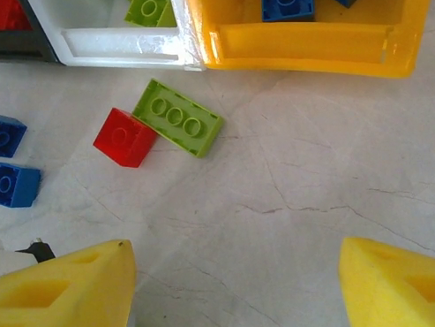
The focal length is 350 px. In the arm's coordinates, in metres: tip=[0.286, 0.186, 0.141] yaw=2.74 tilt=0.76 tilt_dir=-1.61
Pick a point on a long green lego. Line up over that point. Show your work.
Long green lego: at (177, 117)
Spot straight below the gripper: (303, 230)
Offset right in the picture ≈ -0.083 m
Offset up in the picture ≈ 0.077 m
Picture right, in the arm's axes = (cos(yaw), sin(yaw)) = (cos(2.74), sin(2.74)) = (-0.920, 0.391)
Picture up, in the arm's axes = (-sin(yaw), cos(yaw)) = (-0.391, -0.920)
Move = offset right × picture right + offset up × picture up = -0.083 × (-0.920, 0.391) + 0.077 × (-0.391, -0.920) = (0.046, -0.103) m
Goal = tip + move = (0.286, 0.186) + (0.046, -0.103) = (0.332, 0.083) m
Length of the move = √(0.046² + (-0.103)²) = 0.113 m
Lined up already (within 0.02 m)? 0.113 ≥ 0.02, so no
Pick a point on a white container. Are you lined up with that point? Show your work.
White container: at (110, 50)
Spot straight below the gripper: (303, 230)
Offset right in the picture ≈ -0.119 m
Offset up in the picture ≈ 0.121 m
Picture right, in the arm's axes = (cos(yaw), sin(yaw)) = (cos(2.74), sin(2.74)) = (-0.920, 0.391)
Picture up, in the arm's axes = (-sin(yaw), cos(yaw)) = (-0.391, -0.920)
Move = offset right × picture right + offset up × picture up = -0.119 × (-0.920, 0.391) + 0.121 × (-0.391, -0.920) = (0.062, -0.158) m
Goal = tip + move = (0.286, 0.186) + (0.062, -0.158) = (0.348, 0.028) m
Length of the move = √(0.062² + (-0.158)²) = 0.170 m
Lined up (within 0.02 m)? 0.170 ≥ 0.02, so no
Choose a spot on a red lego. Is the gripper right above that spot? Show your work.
Red lego: at (125, 138)
Spot straight below the gripper: (303, 230)
Offset right in the picture ≈ -0.115 m
Offset up in the picture ≈ 0.062 m
Picture right, in the arm's axes = (cos(yaw), sin(yaw)) = (cos(2.74), sin(2.74)) = (-0.920, 0.391)
Picture up, in the arm's axes = (-sin(yaw), cos(yaw)) = (-0.391, -0.920)
Move = offset right × picture right + offset up × picture up = -0.115 × (-0.920, 0.391) + 0.062 × (-0.391, -0.920) = (0.082, -0.102) m
Goal = tip + move = (0.286, 0.186) + (0.082, -0.102) = (0.368, 0.084) m
Length of the move = √(0.082² + (-0.102)²) = 0.131 m
Lined up (within 0.02 m)? 0.131 ≥ 0.02, so no
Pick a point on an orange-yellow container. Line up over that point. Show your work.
Orange-yellow container: at (304, 58)
Spot straight below the gripper: (303, 230)
Offset right in the picture ≈ 0.012 m
Offset up in the picture ≈ 0.093 m
Picture right, in the arm's axes = (cos(yaw), sin(yaw)) = (cos(2.74), sin(2.74)) = (-0.920, 0.391)
Picture up, in the arm's axes = (-sin(yaw), cos(yaw)) = (-0.391, -0.920)
Move = offset right × picture right + offset up × picture up = 0.012 × (-0.920, 0.391) + 0.093 × (-0.391, -0.920) = (-0.047, -0.081) m
Goal = tip + move = (0.286, 0.186) + (-0.047, -0.081) = (0.239, 0.105) m
Length of the move = √((-0.047)² + (-0.081)²) = 0.094 m
Lined up already (within 0.02 m)? 0.094 ≥ 0.02, so no
